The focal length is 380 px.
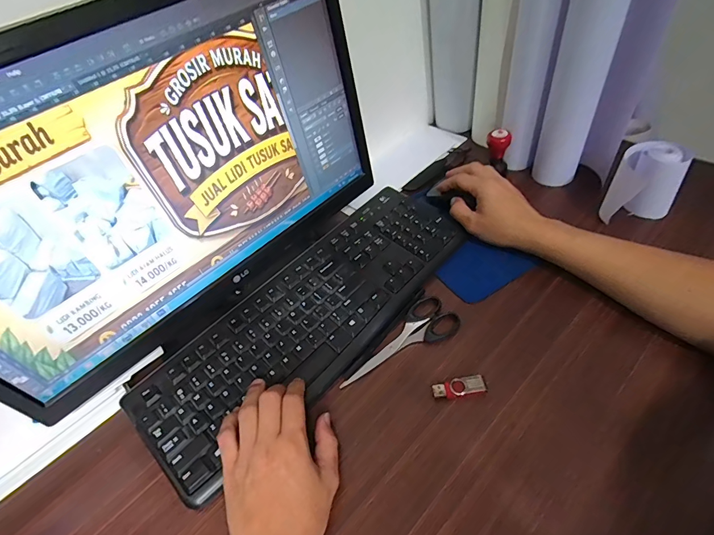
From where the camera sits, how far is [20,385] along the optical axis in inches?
12.68

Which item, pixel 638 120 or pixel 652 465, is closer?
pixel 652 465

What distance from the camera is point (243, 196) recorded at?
1.298 feet

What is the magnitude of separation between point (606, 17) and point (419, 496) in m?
0.529

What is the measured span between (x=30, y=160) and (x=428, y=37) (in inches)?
22.61

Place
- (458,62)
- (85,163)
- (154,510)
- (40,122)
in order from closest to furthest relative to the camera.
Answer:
(40,122) → (85,163) → (154,510) → (458,62)

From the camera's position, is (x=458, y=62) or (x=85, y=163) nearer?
(x=85, y=163)

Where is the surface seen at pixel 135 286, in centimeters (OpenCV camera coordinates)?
(-20.5, 1.8, 35.6)

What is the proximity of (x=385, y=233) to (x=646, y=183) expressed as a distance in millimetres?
324

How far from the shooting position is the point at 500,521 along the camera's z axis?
31.9 centimetres

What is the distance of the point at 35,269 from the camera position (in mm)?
296

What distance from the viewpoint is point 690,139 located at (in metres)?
0.776

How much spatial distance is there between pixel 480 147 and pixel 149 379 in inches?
23.65

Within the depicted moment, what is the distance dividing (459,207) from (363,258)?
0.501 ft

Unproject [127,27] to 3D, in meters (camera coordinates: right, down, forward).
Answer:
(-0.163, -0.171, 0.273)

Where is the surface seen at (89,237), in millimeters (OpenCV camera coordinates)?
(-217, -25, 312)

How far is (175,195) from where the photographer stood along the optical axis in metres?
0.346

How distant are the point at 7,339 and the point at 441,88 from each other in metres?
0.682

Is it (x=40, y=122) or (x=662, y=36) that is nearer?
(x=40, y=122)

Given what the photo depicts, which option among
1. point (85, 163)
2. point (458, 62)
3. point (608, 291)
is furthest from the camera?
point (458, 62)

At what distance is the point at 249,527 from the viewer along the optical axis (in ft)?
0.979

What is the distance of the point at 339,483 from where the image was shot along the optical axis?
0.354 m

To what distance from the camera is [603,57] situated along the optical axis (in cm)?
44.9
